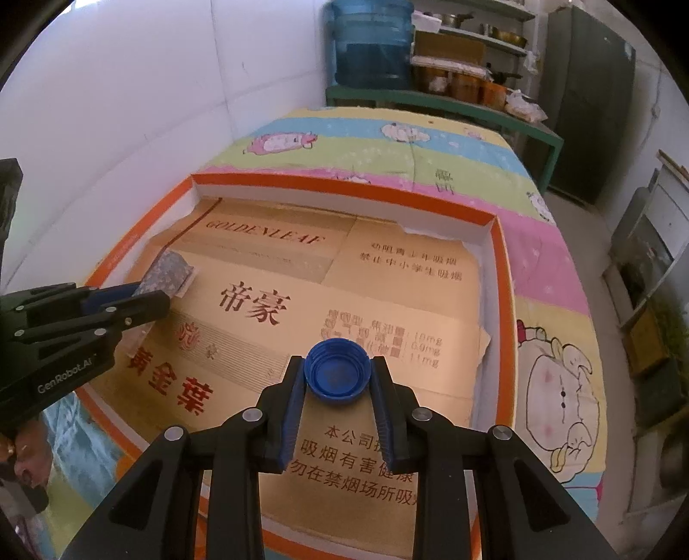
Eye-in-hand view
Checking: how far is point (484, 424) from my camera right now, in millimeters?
107mm, roughly.
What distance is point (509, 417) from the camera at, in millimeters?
It's roughly 90mm from the lens.
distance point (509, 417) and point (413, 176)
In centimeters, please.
About 26.1cm, straight-line.
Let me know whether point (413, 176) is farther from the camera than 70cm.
nope
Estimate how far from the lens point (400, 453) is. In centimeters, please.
Close to 6.1cm.
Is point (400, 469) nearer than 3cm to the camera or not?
nope
